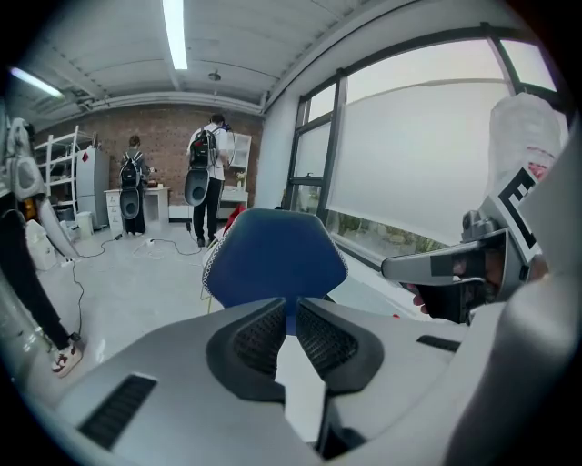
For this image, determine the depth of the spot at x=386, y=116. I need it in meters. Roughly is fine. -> approx. 0.9 m
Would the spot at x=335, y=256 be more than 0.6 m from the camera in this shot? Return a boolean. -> false
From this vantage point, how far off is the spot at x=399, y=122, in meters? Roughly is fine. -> approx. 0.8 m
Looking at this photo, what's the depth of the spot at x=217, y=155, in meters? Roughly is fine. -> approx. 1.5 m
